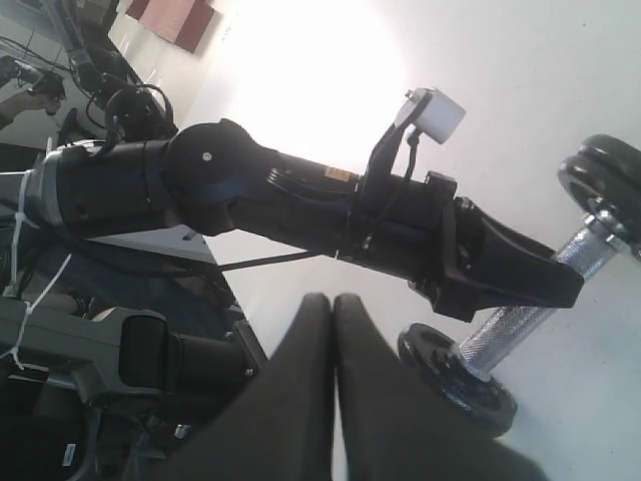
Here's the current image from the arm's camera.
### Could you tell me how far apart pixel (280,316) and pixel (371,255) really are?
0.307 meters

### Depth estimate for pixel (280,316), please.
0.586 meters

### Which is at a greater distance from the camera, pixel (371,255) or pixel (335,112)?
pixel (335,112)

